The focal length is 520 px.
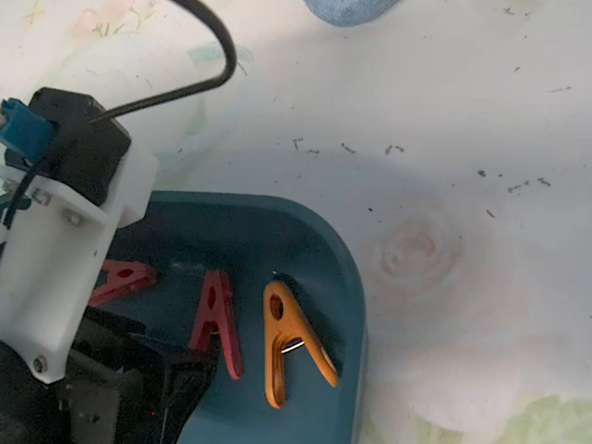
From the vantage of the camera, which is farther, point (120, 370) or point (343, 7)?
point (343, 7)

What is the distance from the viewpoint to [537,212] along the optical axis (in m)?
0.256

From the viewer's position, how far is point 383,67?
31.1 centimetres

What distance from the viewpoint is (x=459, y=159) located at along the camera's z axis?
0.907ft

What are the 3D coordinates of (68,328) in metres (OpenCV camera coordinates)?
(-0.073, 0.032, 0.155)

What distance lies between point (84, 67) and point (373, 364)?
1.019 feet

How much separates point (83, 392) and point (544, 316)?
19.3cm

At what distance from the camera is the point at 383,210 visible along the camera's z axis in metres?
0.279

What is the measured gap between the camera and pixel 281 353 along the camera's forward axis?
0.261 metres

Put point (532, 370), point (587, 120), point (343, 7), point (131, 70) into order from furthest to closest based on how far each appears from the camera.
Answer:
1. point (131, 70)
2. point (343, 7)
3. point (587, 120)
4. point (532, 370)

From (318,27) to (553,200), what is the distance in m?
0.168

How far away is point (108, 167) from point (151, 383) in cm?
7.2

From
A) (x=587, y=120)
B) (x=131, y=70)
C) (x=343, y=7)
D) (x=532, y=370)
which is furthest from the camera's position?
(x=131, y=70)

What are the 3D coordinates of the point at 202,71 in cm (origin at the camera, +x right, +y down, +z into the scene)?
(-6.7, -9.6, 35.6)

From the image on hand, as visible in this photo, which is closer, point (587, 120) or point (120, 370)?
point (120, 370)

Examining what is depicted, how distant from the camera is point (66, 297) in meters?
0.156

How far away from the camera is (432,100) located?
0.294 meters

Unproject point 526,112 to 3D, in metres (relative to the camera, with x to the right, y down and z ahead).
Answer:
(0.110, -0.049, 0.275)

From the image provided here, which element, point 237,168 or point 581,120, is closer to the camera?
point 581,120

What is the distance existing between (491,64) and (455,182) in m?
0.065

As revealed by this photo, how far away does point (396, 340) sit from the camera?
253mm

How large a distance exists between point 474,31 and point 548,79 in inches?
1.87

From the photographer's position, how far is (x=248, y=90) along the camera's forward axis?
337 mm
